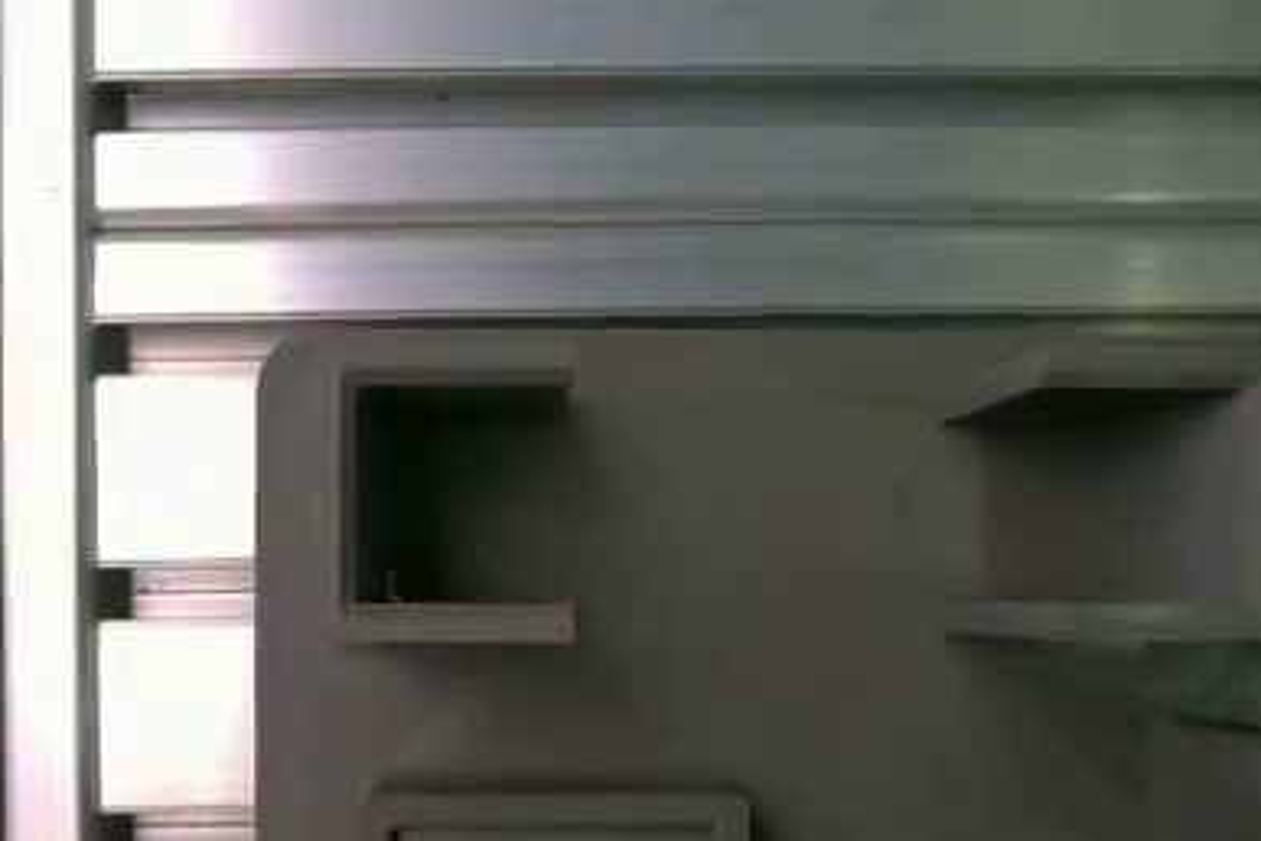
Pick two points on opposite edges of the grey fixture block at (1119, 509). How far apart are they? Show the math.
Real size ≈ 4.0 cm
Edges: (1119, 343), (1119, 640)
Apparent size = 640 - 343 = 297 px
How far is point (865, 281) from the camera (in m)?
0.21
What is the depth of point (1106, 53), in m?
0.21
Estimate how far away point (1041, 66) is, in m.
0.21
